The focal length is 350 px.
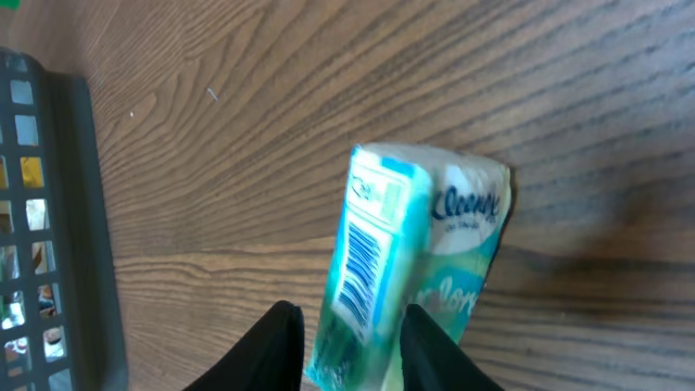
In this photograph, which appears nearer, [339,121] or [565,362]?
[565,362]

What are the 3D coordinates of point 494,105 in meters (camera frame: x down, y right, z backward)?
(-0.029, 0.047, -0.114)

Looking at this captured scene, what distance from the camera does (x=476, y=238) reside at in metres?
0.10

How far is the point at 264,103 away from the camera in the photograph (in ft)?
0.61

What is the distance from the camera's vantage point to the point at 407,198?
78 millimetres

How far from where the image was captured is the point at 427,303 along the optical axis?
0.10 meters

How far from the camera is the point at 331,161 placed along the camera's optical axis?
0.521ft

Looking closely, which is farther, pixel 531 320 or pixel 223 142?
pixel 223 142

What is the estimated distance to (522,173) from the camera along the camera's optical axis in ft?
0.36

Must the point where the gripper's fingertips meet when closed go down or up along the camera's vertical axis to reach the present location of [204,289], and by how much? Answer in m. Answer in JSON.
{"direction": "down", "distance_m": 0.029}

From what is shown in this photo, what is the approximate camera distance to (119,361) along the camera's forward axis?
1.093ft

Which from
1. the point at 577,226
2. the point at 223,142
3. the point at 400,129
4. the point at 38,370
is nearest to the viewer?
the point at 577,226

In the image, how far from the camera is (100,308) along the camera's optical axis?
1.065 ft

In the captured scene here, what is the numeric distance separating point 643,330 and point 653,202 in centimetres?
3.5

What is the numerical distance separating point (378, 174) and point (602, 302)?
0.08 m

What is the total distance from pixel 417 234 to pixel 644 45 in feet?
0.25

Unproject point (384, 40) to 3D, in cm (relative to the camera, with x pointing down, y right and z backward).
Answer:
(-6.1, 1.4, -13.8)

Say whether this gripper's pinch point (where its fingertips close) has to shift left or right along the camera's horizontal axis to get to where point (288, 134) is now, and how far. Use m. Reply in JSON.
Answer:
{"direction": "left", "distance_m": 0.029}

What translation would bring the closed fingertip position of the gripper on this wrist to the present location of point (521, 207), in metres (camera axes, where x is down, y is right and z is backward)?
(-0.030, 0.056, -0.016)

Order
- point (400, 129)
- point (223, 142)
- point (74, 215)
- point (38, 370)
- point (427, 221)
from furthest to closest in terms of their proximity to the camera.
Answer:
point (74, 215), point (38, 370), point (223, 142), point (400, 129), point (427, 221)

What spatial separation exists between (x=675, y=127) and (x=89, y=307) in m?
0.41

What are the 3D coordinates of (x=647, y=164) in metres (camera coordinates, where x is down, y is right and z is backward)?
(-0.008, 0.078, -0.091)

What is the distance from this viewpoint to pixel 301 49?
16.6 centimetres

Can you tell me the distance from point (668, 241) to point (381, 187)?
3.01 inches

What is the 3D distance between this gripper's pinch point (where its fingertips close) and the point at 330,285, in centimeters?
1.0

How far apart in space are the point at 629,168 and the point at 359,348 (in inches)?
3.38

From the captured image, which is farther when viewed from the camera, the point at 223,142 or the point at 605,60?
the point at 223,142
